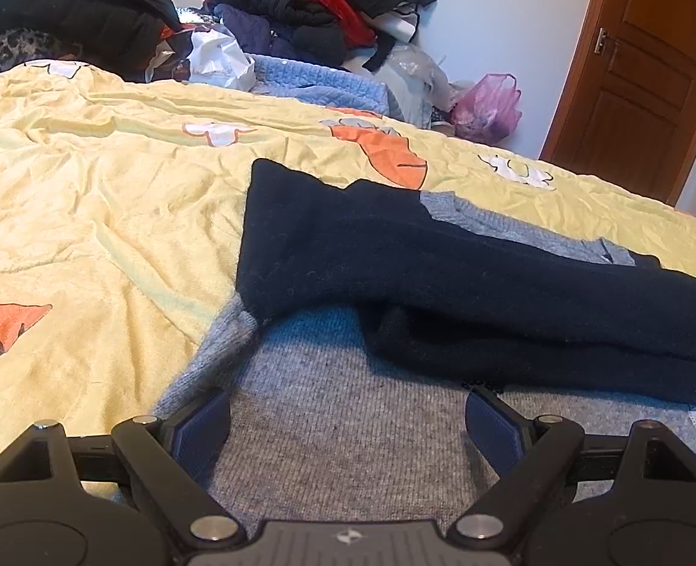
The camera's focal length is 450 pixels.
How far does the surface at 469,482 sit from the surface at 335,148?
Answer:
about 31.3 centimeters
How far does the surface at 87,127 sit from the surface at 25,135?
Answer:
about 5.8 centimeters
How far does the surface at 87,60 sit from the surface at 534,429?
Answer:
about 69.9 centimeters
the depth at the surface at 130,189?
Answer:
about 26.1 centimeters
Compare the depth of the surface at 534,429 and the surface at 335,148. Which is farther?
Answer:
the surface at 335,148
Give the depth of the surface at 87,127 relative to the camera.
Answer:
about 32.9 centimeters
What is the depth value of the surface at 469,482?
Answer:
about 14.2 centimeters
